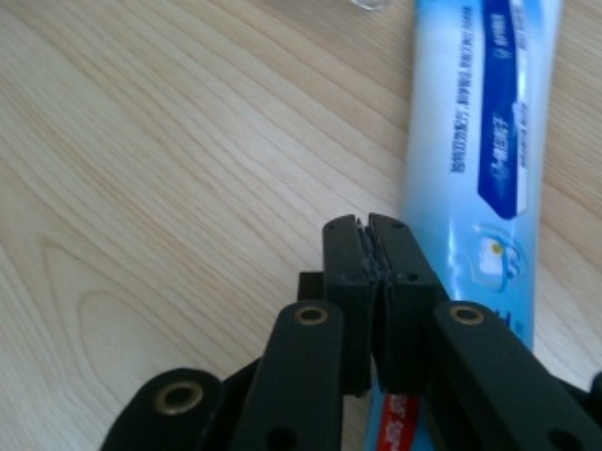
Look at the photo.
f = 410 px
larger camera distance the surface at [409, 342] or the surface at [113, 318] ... The surface at [113, 318]
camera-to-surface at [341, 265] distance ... 82mm
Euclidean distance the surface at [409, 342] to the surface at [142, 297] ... 100mm
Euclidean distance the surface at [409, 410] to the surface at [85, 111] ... 171mm
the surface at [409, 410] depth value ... 85mm
